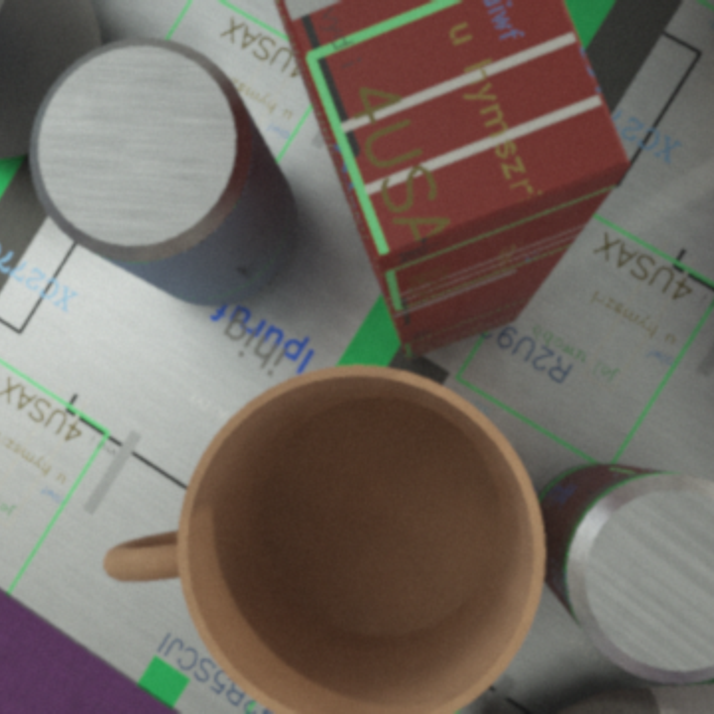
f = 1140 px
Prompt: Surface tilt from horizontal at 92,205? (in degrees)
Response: 0 degrees.

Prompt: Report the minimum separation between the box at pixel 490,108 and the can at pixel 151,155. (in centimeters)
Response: 1.8 cm.

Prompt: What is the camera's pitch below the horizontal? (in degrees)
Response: 85 degrees.

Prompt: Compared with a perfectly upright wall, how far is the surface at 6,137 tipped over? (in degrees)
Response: 4 degrees.

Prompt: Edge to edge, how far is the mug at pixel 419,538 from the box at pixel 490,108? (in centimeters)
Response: 1.1 cm.

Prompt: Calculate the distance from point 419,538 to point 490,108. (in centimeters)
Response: 26.4 cm.

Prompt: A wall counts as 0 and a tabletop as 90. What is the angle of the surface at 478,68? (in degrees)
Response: 90 degrees.

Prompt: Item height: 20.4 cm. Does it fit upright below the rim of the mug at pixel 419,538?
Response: No.

